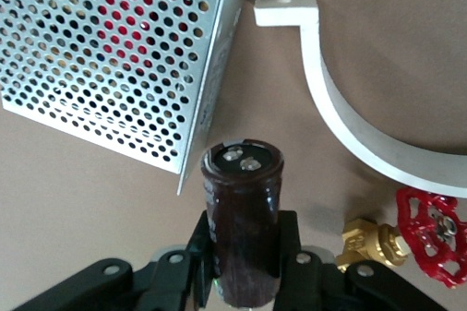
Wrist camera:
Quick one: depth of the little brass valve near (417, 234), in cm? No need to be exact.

about 17 cm

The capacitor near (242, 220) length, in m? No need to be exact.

about 0.06 m

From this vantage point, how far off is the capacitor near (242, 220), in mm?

about 120 mm

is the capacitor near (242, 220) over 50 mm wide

no

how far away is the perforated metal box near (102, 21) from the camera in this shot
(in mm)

about 141 mm

